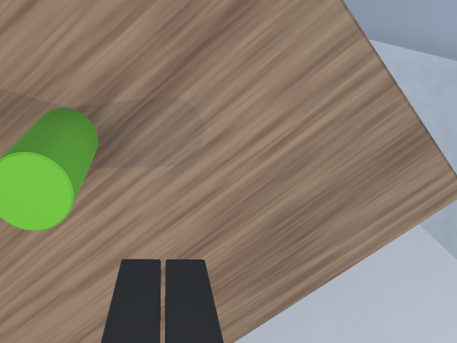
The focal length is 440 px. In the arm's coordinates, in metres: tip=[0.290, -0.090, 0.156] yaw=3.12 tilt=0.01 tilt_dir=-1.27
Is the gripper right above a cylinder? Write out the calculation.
Cylinder: at (43, 171)
Going straight down, the gripper lands at: (165, 91)
Gap right in the image ≈ -0.054 m
Gap up in the image ≈ -0.019 m
Image right, in the arm's axes = (cos(yaw), sin(yaw)) = (cos(3.12), sin(3.12)) = (-1.000, 0.022)
Image up, in the arm's axes = (-sin(yaw), cos(yaw)) = (-0.022, -1.000)
Move = gap right × image right + gap up × image up = -0.054 × (-1.000, 0.022) + (-0.019) × (-0.022, -1.000) = (0.054, 0.018) m
New position = tip + move = (0.290, -0.090) + (0.054, 0.018) = (0.344, -0.072) m
Distance to move = √(0.054² + 0.018²) = 0.057 m
Lined up (within 0.02 m)? 0.057 ≥ 0.02, so no
